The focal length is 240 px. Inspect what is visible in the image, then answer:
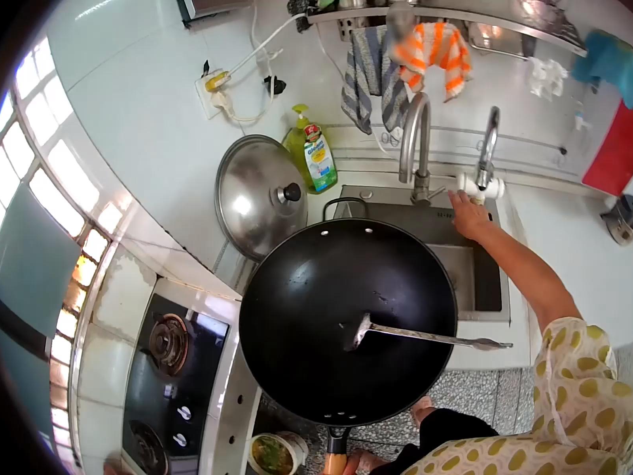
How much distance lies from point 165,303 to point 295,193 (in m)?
1.065

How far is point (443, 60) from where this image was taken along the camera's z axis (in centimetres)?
32.4

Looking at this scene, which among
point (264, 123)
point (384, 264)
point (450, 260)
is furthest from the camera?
point (450, 260)

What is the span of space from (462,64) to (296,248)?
0.475 meters

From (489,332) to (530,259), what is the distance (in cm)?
25.3

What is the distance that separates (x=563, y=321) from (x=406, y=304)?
271 mm

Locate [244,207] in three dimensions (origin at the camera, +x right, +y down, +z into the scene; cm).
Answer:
(-16.2, -6.6, 52.6)

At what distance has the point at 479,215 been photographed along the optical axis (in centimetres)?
39.6

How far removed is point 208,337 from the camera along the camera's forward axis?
0.600 meters

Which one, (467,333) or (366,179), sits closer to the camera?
(467,333)

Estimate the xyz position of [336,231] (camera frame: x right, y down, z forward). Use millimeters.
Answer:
(39, -11, 485)

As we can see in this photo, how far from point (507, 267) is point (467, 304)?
480mm

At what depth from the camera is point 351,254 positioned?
46.3 centimetres

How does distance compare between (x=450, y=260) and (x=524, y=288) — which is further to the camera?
(x=450, y=260)

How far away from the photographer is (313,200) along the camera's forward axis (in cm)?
78.2

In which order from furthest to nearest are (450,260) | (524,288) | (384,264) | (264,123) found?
(450,260) > (264,123) > (384,264) > (524,288)

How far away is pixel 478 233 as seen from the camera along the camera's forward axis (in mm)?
371

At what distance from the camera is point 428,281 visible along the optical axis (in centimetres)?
37.3

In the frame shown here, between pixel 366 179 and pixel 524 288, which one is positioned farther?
pixel 366 179

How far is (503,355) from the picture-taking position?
1.248 feet

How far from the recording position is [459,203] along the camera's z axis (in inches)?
17.45

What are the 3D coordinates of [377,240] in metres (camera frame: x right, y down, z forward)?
(0.114, 0.006, 0.449)

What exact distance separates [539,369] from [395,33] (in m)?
0.571
